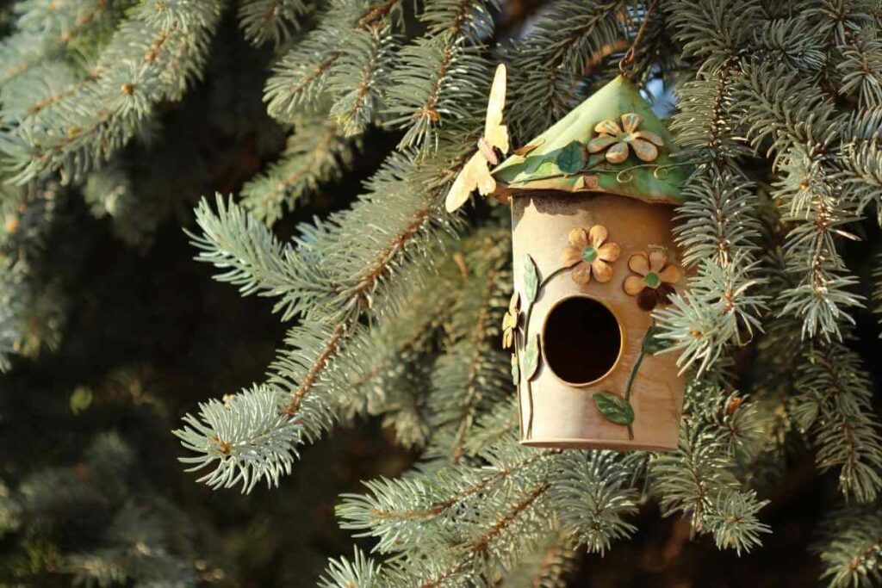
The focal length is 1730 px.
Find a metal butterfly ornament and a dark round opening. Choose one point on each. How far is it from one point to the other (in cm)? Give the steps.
Metal butterfly ornament: at (485, 150), depth ~ 90.9 cm
Dark round opening: at (581, 340), depth ~ 99.3 cm
Difference across the image ~ 11.7 cm
Depth difference = 99.3 - 90.9 = 8.4 cm
Straight-line distance = sqrt(difference across the image**2 + depth difference**2) = sqrt(11.7**2 + 8.4**2) = 14.4 cm
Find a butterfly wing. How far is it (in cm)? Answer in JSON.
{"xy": [497, 112], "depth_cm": 90.4}
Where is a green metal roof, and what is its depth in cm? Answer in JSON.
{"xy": [596, 164], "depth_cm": 89.1}
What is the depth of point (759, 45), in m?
0.903
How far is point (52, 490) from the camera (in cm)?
125.8
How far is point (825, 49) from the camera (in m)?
0.894
